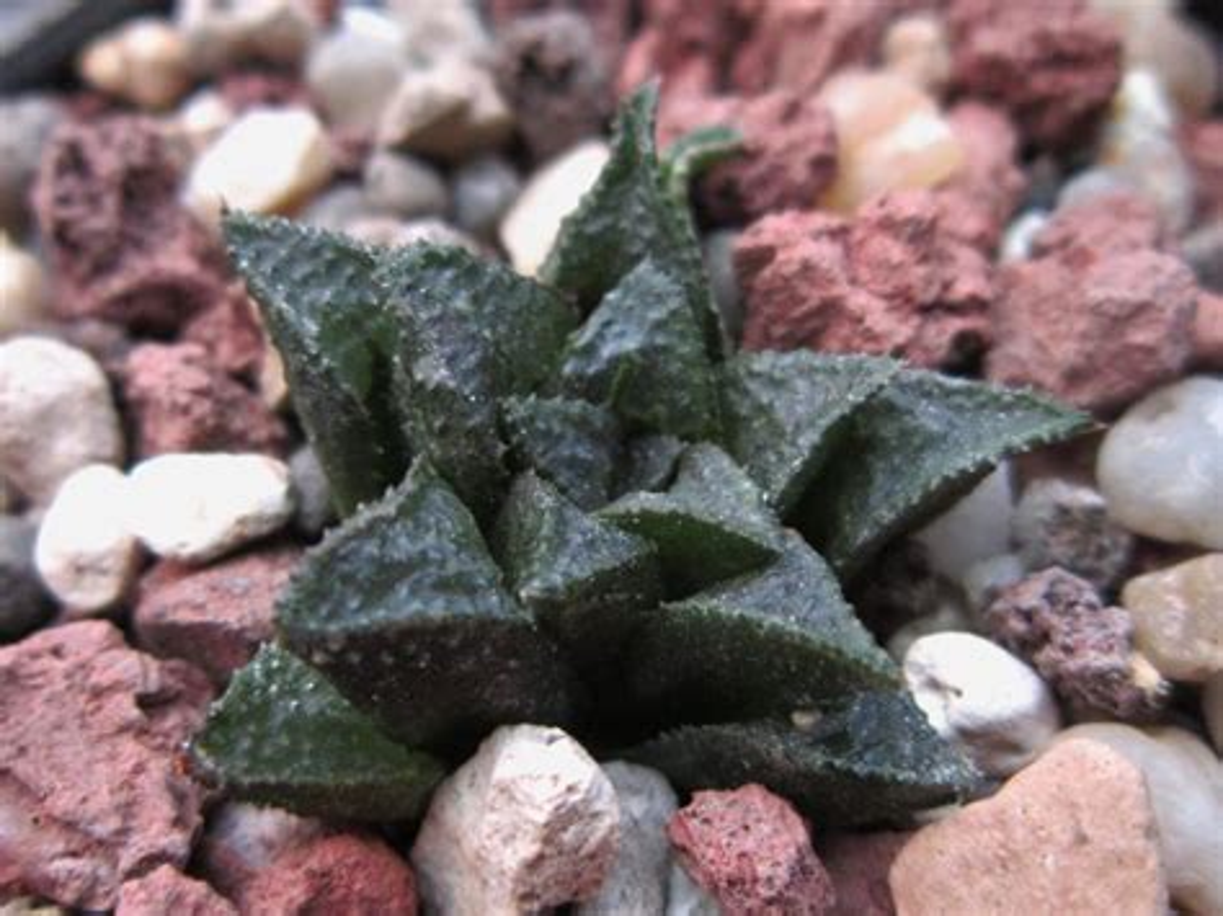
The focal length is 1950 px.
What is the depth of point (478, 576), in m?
0.09
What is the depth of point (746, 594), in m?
0.10
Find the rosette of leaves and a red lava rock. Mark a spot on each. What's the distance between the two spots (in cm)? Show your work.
Rosette of leaves: at (589, 517), depth ~ 9.9 cm
Red lava rock: at (865, 282), depth ~ 11.6 cm
Gap across the image ~ 2.1 cm
Depth gap = 11.6 - 9.9 = 1.7 cm
Total distance = sqrt(gap across the image**2 + depth gap**2) = sqrt(2.1**2 + 1.7**2) = 2.7 cm
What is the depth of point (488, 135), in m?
0.13
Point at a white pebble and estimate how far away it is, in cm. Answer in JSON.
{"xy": [207, 501], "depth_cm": 10.9}
